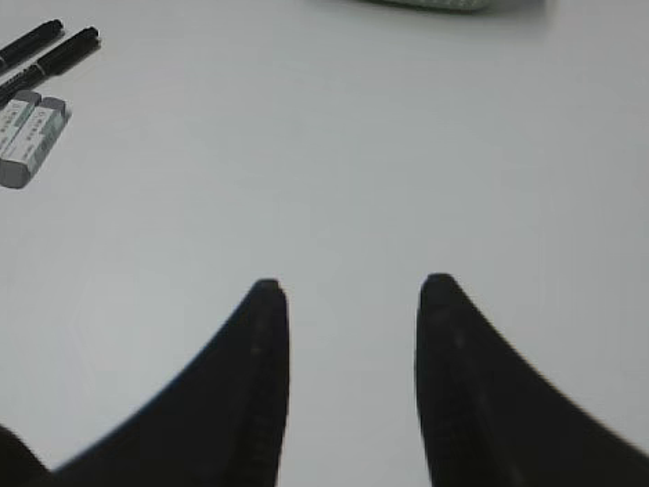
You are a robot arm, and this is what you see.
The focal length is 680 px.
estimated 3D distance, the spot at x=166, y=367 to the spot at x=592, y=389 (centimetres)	20.8
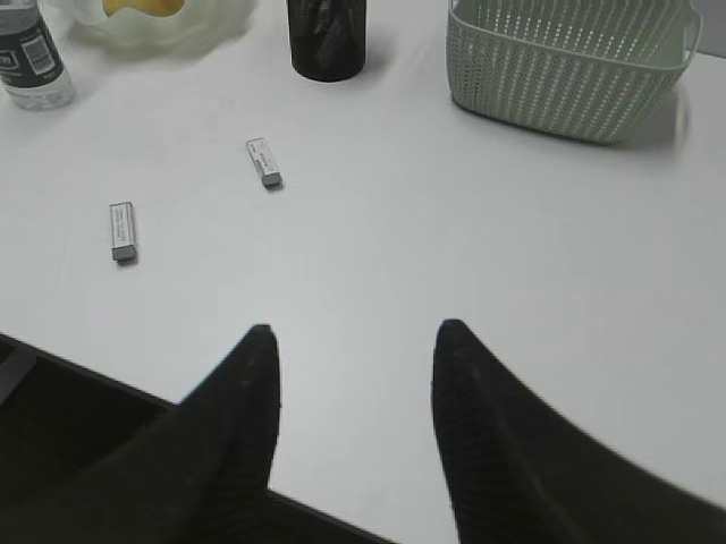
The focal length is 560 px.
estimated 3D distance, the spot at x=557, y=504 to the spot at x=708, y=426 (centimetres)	33.5
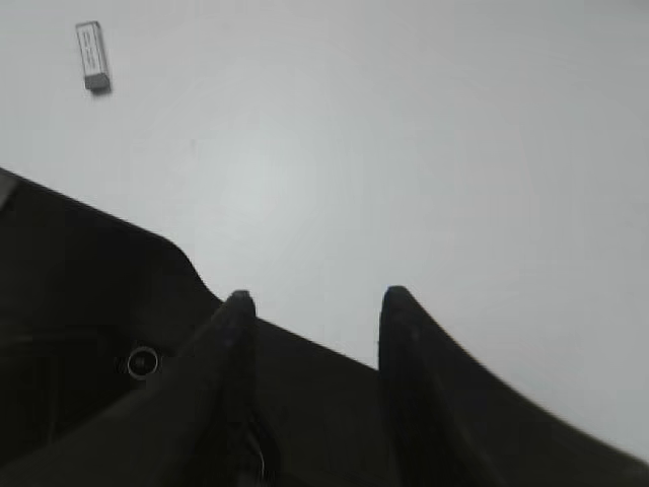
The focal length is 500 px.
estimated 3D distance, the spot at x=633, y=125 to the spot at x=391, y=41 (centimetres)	18.3
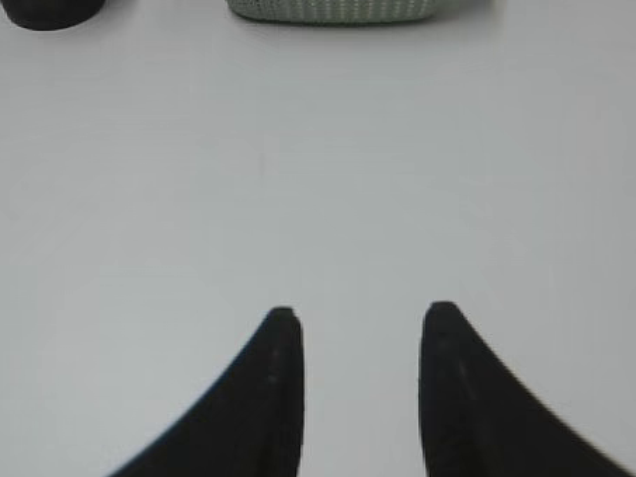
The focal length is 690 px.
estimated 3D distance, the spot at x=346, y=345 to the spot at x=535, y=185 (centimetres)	15.4
